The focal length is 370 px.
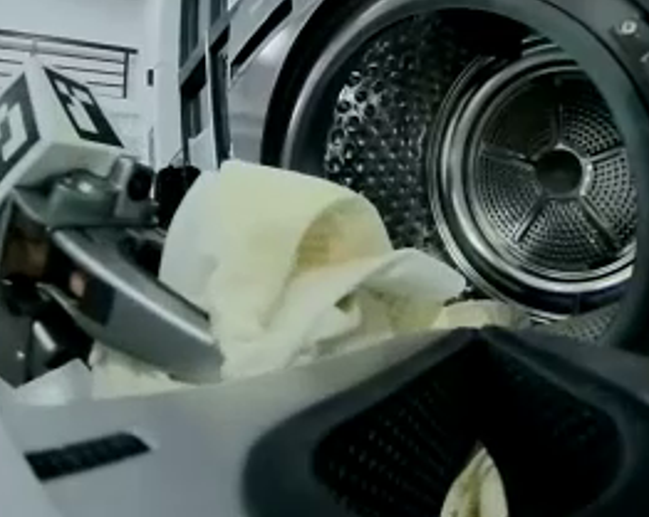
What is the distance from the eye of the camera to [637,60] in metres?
0.143

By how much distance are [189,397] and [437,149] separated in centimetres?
75.4

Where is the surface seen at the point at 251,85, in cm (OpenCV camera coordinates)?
(-10.4, -21.1, 46.3)

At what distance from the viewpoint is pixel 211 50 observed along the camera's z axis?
3359 mm

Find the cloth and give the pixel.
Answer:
[281,256]

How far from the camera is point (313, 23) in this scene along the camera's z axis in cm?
35.1

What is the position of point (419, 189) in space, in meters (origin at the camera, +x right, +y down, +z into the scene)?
(0.193, -0.141, 0.760)

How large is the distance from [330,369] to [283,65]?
38.9cm

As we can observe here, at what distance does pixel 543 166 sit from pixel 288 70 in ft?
1.662

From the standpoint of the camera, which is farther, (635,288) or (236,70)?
(236,70)

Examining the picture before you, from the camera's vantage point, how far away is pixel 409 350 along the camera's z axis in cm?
10.0

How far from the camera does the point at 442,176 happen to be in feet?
2.481

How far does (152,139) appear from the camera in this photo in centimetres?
414.3

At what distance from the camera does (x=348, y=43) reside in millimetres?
338

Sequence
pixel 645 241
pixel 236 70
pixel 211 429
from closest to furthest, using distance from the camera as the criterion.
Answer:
1. pixel 211 429
2. pixel 645 241
3. pixel 236 70

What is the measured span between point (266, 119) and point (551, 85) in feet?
1.730

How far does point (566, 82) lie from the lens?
0.533 meters

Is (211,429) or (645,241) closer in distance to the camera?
(211,429)
